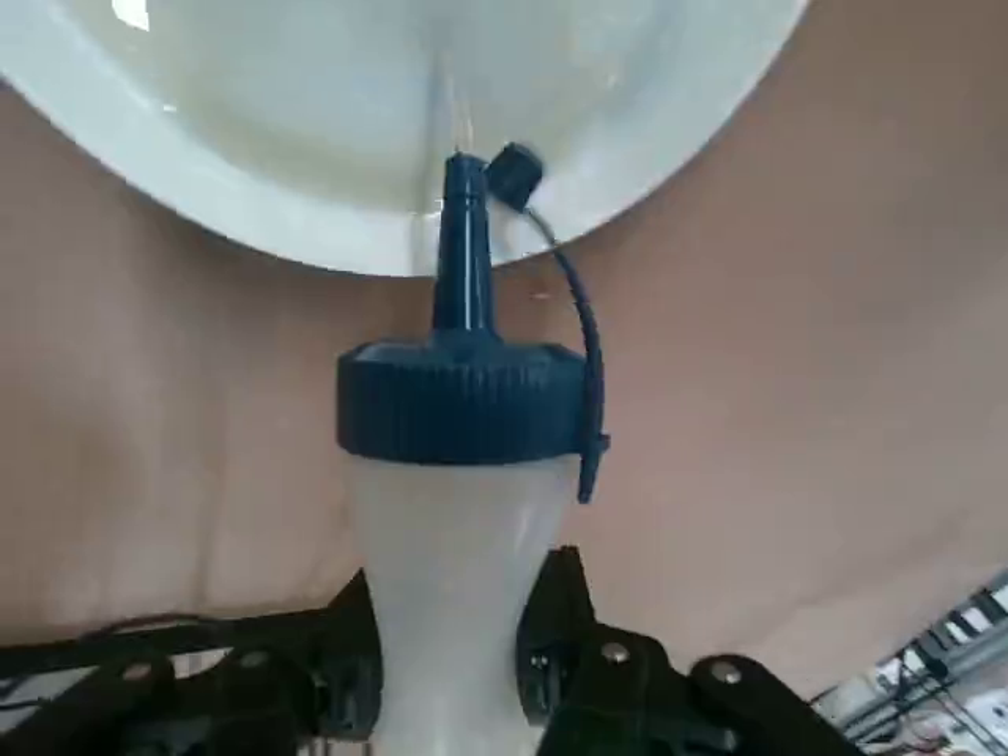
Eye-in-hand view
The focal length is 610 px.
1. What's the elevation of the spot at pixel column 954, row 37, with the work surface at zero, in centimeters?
~0.0 cm
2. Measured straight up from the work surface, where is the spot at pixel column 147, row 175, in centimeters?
~2.2 cm
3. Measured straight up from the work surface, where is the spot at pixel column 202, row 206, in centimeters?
~2.2 cm
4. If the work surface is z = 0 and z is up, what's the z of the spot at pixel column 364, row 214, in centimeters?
~1.6 cm
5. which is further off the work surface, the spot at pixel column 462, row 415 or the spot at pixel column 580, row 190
the spot at pixel column 462, row 415
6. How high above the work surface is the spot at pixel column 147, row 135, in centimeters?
~1.7 cm
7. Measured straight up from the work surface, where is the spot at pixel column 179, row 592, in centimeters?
~0.0 cm
